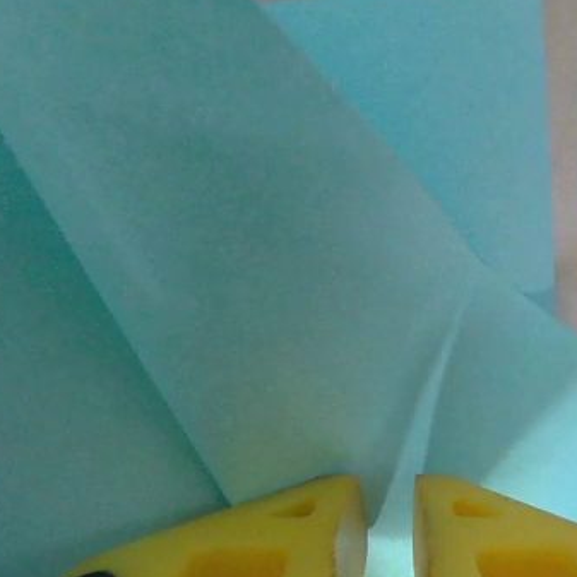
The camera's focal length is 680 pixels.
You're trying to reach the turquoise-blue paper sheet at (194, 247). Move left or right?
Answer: Left
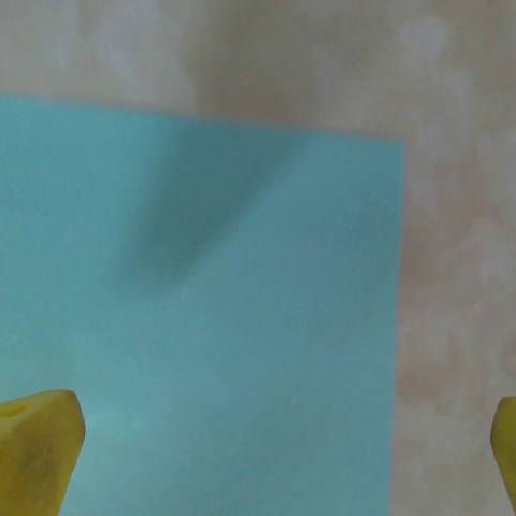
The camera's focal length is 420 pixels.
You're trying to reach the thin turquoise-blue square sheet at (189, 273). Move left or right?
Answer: Left
